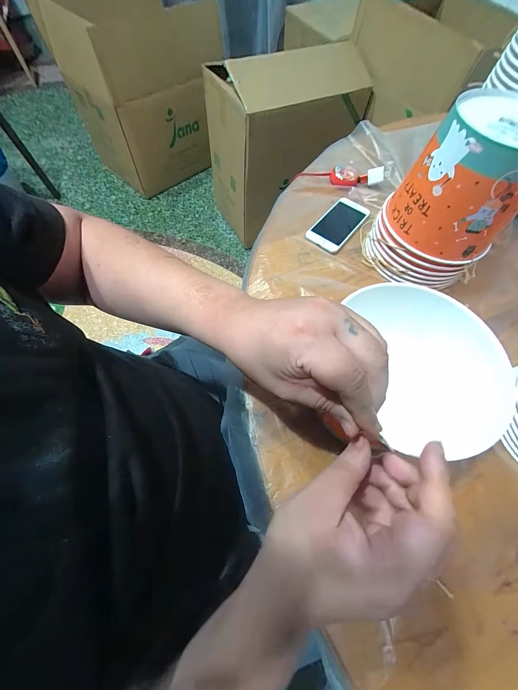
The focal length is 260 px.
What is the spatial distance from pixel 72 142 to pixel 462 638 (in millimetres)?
2645

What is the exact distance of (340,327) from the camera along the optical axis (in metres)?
0.17

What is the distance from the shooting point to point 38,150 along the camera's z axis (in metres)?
1.63

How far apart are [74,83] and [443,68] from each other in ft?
5.23

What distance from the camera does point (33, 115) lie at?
5.979ft

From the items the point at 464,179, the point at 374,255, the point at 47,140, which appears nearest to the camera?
the point at 464,179

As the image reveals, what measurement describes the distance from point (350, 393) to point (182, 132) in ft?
6.09

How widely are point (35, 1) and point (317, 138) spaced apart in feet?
3.92

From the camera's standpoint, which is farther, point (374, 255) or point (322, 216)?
point (322, 216)

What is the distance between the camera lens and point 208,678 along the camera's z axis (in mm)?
180

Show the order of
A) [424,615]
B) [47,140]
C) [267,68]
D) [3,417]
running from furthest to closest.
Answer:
1. [47,140]
2. [267,68]
3. [424,615]
4. [3,417]

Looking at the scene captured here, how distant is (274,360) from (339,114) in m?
1.19

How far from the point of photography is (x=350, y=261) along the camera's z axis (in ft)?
1.47

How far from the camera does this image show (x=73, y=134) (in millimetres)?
1793

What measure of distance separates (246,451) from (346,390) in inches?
8.02

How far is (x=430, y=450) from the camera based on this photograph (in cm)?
17.2

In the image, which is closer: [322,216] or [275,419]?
[275,419]

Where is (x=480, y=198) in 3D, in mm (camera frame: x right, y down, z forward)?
(249, -166, 298)

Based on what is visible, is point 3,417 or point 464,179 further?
point 464,179

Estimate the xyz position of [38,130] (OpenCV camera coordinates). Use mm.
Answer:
(-1476, -1439, 1772)

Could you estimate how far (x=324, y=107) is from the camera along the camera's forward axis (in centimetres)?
95.6

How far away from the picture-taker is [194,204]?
1.61m

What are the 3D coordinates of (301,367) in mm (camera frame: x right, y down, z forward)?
(28, 15, 175)
